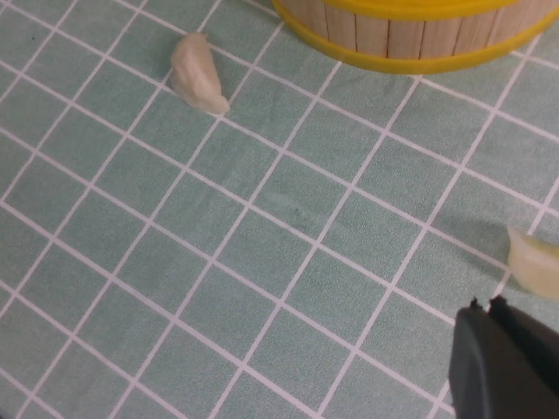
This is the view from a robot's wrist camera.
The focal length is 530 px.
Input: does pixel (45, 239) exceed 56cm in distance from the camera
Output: no
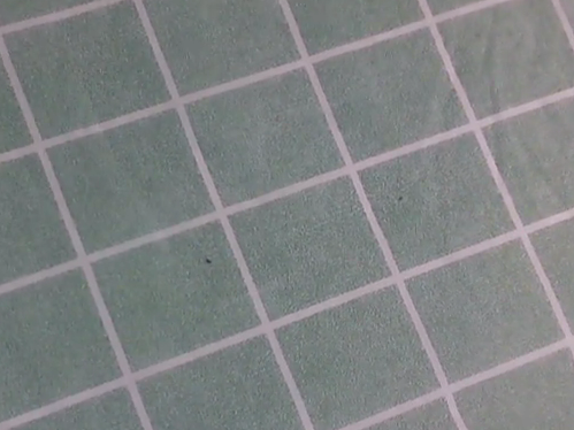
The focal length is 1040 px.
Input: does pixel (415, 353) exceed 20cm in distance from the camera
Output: yes
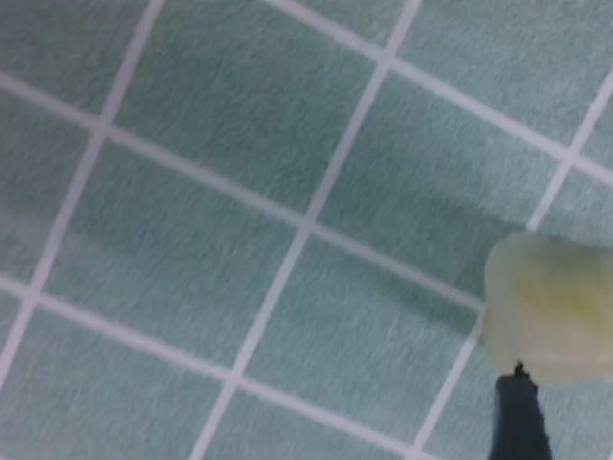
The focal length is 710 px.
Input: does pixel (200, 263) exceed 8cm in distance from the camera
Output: yes
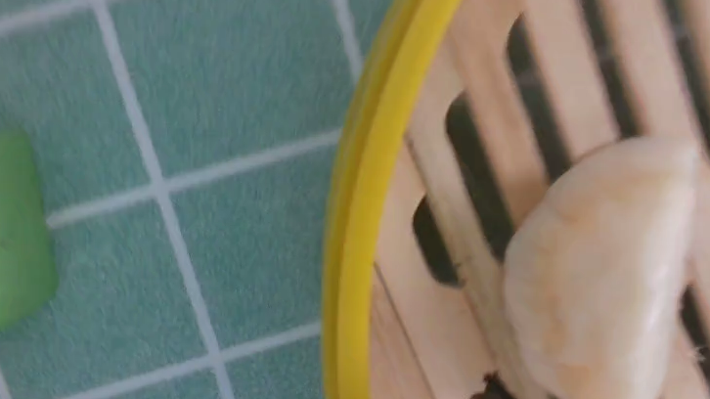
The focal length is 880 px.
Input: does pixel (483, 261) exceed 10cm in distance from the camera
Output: yes
